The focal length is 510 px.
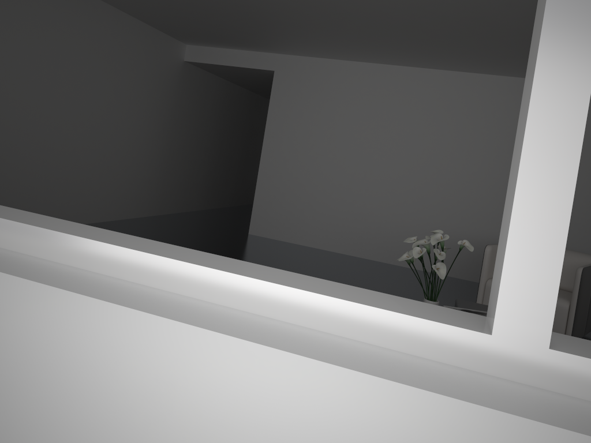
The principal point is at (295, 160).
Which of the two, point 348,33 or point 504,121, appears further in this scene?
point 504,121

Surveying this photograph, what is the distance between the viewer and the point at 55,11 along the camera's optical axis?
4952 mm

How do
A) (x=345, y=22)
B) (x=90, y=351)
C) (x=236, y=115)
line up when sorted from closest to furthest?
(x=90, y=351), (x=345, y=22), (x=236, y=115)

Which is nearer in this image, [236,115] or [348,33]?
[348,33]

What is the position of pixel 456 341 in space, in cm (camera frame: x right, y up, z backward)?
(25, -28, -79)

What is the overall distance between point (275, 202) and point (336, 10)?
308cm

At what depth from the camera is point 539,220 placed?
76 cm

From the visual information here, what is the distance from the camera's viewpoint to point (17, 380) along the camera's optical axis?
141 centimetres

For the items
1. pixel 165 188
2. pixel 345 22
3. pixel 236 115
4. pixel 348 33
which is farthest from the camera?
pixel 236 115

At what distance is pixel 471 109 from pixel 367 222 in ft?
6.22

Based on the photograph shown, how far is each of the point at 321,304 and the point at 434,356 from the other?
0.19 m

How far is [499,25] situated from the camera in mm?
4233

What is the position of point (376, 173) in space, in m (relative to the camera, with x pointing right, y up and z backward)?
(1.04, -0.16, -6.49)

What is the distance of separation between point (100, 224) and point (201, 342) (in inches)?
203

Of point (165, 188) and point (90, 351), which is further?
point (165, 188)

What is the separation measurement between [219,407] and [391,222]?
211 inches

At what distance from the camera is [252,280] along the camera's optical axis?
2.91ft

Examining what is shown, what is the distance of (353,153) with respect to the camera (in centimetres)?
659

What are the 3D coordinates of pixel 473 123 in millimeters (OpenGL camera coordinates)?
(2165, 448, -6178)

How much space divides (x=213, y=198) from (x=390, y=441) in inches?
317

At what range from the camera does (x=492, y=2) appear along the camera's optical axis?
12.2 ft

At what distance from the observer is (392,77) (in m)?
6.48

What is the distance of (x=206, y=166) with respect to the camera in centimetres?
857
